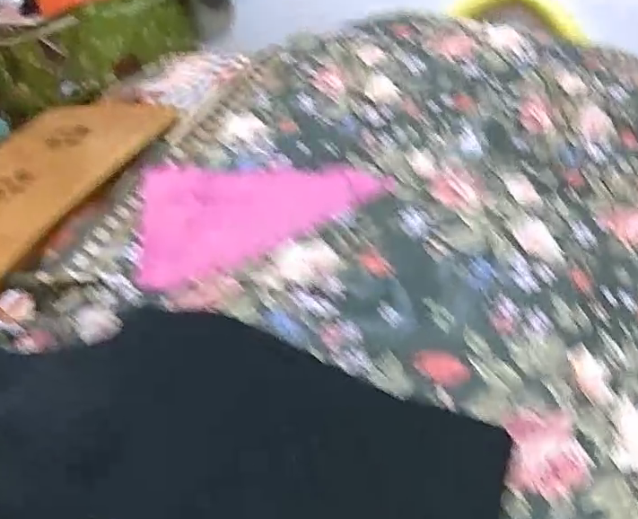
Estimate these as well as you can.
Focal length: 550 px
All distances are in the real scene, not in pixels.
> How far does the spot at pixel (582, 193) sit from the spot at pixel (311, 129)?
0.314 meters or so.
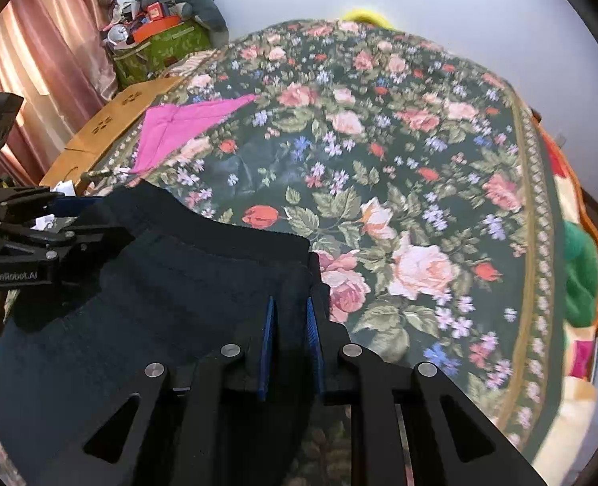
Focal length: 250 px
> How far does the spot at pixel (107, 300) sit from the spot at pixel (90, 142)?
0.642 meters or so.
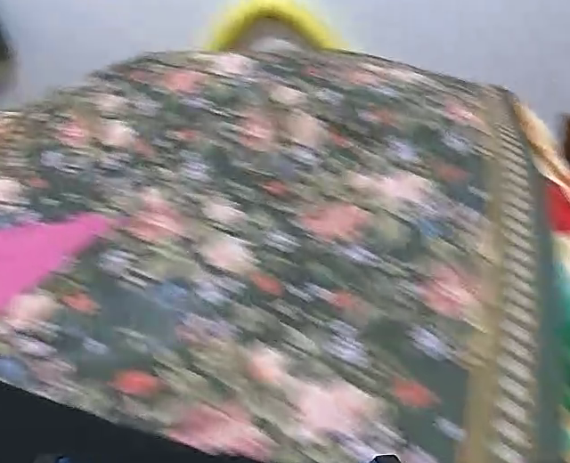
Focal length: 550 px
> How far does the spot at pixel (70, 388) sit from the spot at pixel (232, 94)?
0.498 meters or so.
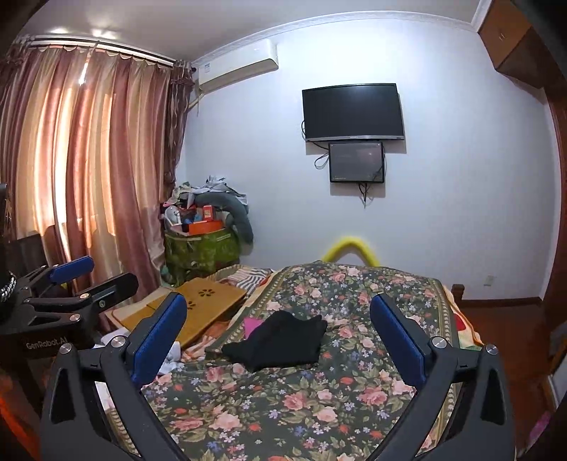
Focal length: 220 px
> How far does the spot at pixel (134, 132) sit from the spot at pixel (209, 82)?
0.887 meters or so.
